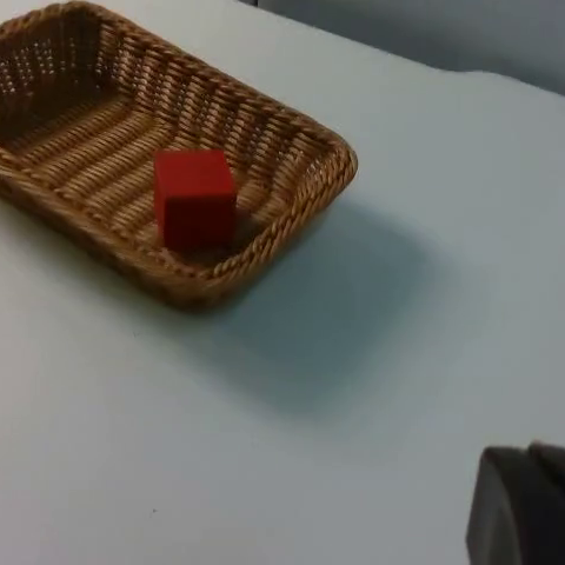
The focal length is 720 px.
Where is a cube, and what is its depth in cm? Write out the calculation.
Location: (194, 194)
Opposite edges: (193, 149), (197, 252)
Apparent size = sqrt((197 - 193)^2 + (252 - 149)^2) = 103 px
Actual size: about 7.4 cm
Depth = focal length * actual size / apparent size = 720 * 7.4 / 103 = 51.7 cm
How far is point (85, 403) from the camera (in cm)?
44.5
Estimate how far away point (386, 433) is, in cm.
45.8
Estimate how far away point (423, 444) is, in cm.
45.6
